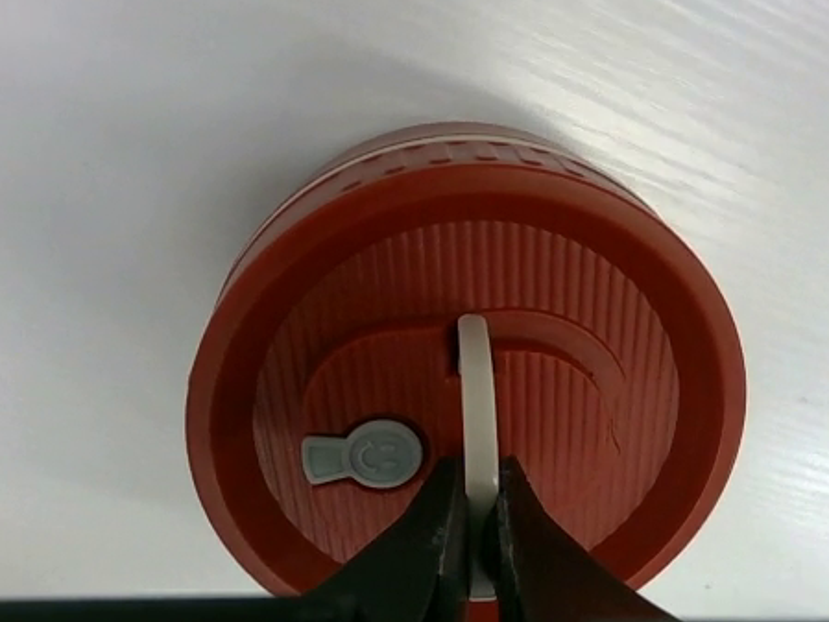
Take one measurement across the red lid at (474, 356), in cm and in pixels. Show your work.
True size: about 10.4 cm
Edges: (195, 361), (741, 352)
Apparent size = sqrt((741 - 195)^2 + (361 - 352)^2) = 546 px
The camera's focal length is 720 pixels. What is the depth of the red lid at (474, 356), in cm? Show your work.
Distance = focal length * true size / apparent size = 720 * 10.4 / 546 = 13.7 cm
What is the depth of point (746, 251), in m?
0.20
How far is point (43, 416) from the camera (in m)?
0.20
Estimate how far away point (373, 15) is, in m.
0.16
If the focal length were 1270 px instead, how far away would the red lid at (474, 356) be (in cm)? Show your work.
Distance = focal length * true size / apparent size = 1270 * 10.4 / 546 = 24.2 cm
